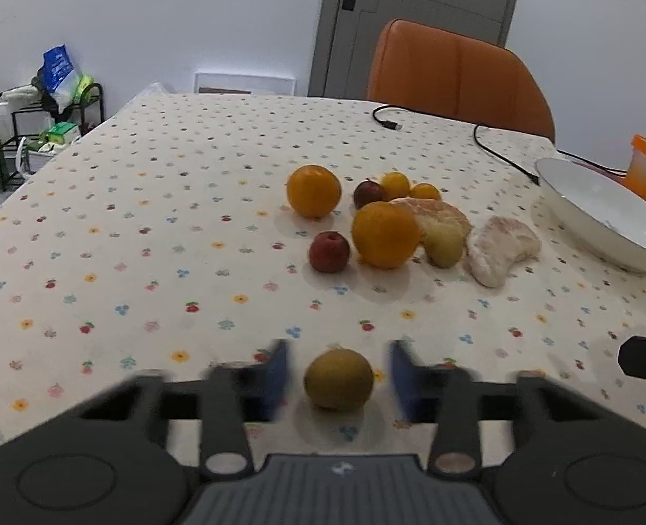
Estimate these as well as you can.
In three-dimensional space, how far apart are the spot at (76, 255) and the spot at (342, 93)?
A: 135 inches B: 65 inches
B
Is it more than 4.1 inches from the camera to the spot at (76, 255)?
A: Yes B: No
A
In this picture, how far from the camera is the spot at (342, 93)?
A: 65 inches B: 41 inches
A
